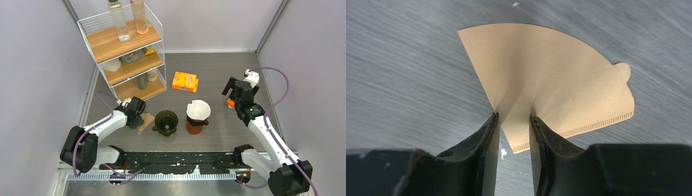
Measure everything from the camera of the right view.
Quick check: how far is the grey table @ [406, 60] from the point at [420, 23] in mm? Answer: 29 millimetres
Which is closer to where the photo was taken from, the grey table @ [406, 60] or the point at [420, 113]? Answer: the grey table @ [406, 60]
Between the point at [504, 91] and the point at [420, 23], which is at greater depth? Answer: the point at [504, 91]
